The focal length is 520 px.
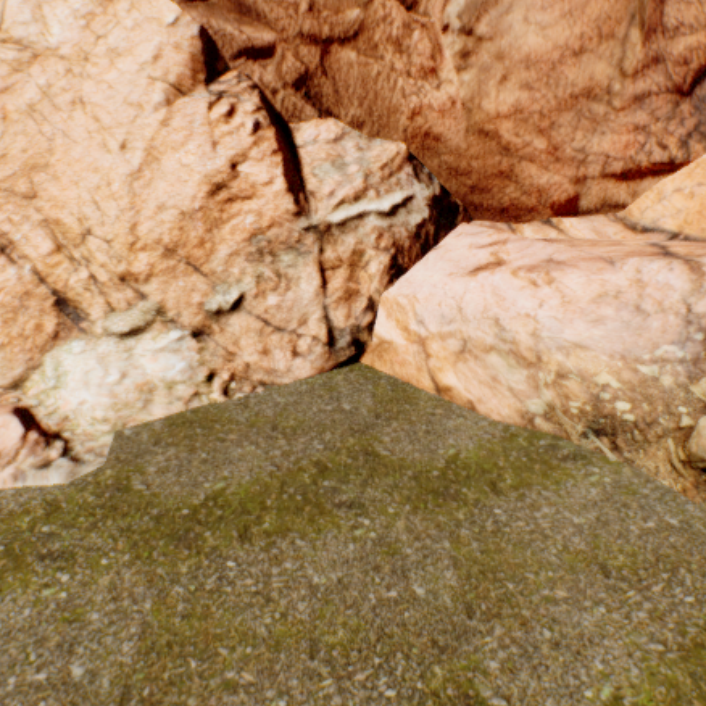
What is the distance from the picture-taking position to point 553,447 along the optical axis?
23.1 ft

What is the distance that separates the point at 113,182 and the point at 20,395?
11.3 ft

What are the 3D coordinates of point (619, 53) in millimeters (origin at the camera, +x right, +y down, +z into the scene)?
(4521, -5068, 8049)

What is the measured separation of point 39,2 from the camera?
28.8 ft

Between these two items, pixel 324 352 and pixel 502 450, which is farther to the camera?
pixel 324 352

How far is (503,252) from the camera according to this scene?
29.3 feet

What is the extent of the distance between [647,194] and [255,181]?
24.8ft

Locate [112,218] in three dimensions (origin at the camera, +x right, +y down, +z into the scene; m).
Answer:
(-3.74, -2.13, 8.00)

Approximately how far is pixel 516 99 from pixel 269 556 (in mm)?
8076

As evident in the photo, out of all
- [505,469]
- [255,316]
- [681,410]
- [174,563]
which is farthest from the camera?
[255,316]

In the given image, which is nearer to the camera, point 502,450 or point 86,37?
point 502,450

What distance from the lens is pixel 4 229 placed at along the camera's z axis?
314 inches

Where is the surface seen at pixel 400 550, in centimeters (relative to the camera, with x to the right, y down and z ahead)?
(52, 206, 574)

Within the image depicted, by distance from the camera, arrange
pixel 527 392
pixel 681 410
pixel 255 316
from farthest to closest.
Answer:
pixel 255 316 → pixel 527 392 → pixel 681 410

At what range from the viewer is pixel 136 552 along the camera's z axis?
557cm

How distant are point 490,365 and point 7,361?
7.08m

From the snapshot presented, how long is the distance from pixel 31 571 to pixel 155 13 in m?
8.77

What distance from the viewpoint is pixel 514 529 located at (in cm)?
596

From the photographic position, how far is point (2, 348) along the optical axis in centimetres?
781

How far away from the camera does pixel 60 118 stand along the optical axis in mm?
8458

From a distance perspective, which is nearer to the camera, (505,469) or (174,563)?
(174,563)

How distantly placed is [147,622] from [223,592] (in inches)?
26.3

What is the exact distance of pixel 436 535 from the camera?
593cm
